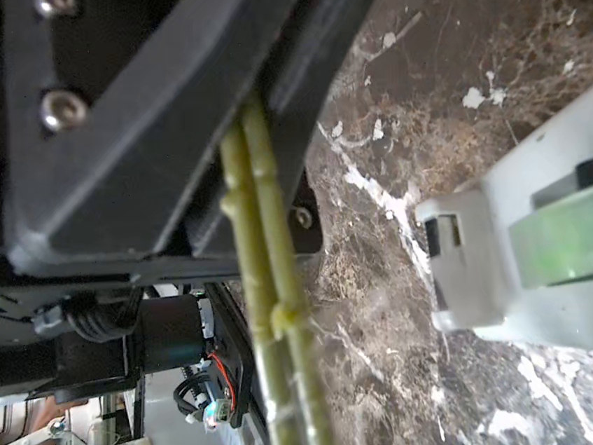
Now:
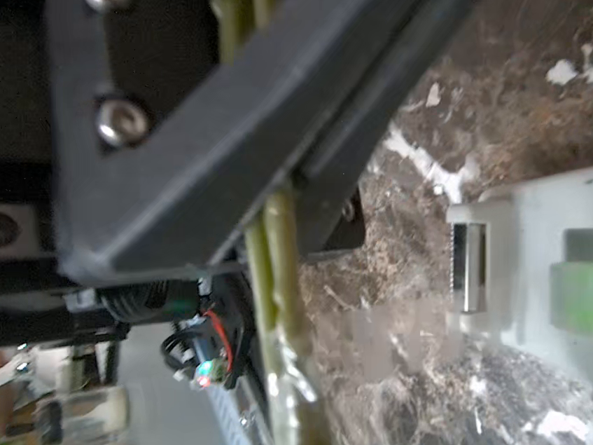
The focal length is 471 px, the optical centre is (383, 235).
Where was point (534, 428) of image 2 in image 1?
[486, 429]
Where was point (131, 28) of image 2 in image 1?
moved
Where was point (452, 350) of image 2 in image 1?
[414, 364]
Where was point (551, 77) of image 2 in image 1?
[465, 103]
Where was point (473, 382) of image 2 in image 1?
[434, 392]
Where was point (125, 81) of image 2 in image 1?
moved
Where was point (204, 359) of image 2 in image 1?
[213, 400]
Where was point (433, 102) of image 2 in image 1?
[378, 136]
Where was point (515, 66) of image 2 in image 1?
[438, 96]
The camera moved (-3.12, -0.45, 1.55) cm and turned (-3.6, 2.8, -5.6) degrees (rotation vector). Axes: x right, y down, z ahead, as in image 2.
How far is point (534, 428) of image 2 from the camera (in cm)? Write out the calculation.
In image 1: (486, 429)
Lens distortion: small, but non-square pixels can throw off triangulation
Estimated depth ≈ 17.4 cm
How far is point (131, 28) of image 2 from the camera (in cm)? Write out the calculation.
In image 1: it moved, so can't triangulate
Estimated depth ≈ 7.7 cm
